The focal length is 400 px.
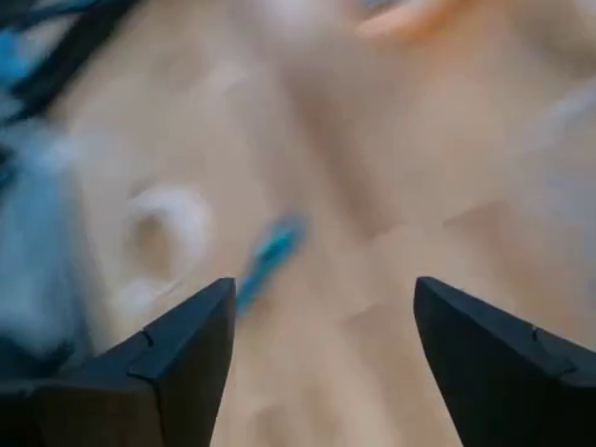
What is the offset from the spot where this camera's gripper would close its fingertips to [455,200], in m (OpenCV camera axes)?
(0.116, -0.037, 0.213)

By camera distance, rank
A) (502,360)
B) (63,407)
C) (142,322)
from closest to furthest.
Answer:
(63,407) → (502,360) → (142,322)

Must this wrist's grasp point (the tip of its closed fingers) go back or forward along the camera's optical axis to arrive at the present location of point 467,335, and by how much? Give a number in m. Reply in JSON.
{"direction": "back", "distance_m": 0.030}

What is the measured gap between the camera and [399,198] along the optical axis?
0.35m

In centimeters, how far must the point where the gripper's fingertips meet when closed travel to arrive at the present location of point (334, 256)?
26.2

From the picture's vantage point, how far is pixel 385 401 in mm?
335

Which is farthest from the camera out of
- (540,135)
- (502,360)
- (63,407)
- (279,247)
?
(279,247)

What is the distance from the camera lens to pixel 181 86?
0.49 meters

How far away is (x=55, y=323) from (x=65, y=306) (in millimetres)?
35

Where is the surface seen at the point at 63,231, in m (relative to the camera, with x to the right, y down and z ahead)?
(-0.348, 0.012, 0.589)

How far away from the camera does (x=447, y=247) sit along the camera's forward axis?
322 mm

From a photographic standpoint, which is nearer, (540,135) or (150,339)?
(150,339)

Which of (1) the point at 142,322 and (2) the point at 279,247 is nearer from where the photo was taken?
(2) the point at 279,247

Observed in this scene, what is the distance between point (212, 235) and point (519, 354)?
40.1cm

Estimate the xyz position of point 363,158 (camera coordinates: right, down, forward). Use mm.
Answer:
(59, -59, 365)

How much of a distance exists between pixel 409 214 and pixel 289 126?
0.15 meters

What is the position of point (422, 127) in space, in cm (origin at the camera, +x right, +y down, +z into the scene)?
(10.6, -8.2, 34.1)

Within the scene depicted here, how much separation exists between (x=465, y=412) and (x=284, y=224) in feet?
1.04

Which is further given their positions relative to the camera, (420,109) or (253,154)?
(253,154)

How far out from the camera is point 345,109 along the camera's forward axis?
0.38 metres

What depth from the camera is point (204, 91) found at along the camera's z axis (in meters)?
0.47

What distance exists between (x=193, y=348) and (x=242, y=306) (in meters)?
0.35

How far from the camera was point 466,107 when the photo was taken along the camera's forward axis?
0.33 meters

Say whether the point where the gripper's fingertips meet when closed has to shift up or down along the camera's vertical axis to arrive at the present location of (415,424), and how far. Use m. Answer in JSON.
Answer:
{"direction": "down", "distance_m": 0.143}

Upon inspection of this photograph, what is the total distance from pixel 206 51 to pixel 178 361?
0.48 meters

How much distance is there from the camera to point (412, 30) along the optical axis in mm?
328

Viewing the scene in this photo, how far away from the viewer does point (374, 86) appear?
0.37 metres
